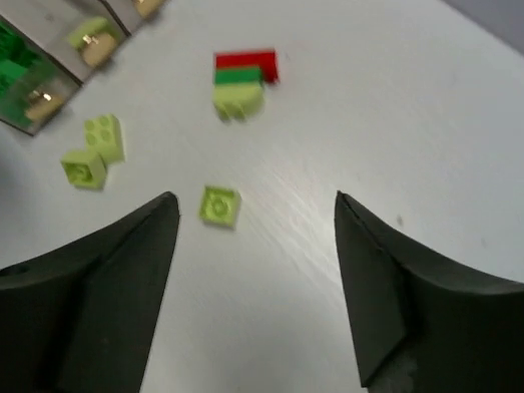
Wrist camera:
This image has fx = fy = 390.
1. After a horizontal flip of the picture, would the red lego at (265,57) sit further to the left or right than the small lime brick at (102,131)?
left
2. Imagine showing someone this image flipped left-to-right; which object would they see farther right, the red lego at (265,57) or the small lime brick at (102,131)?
the small lime brick
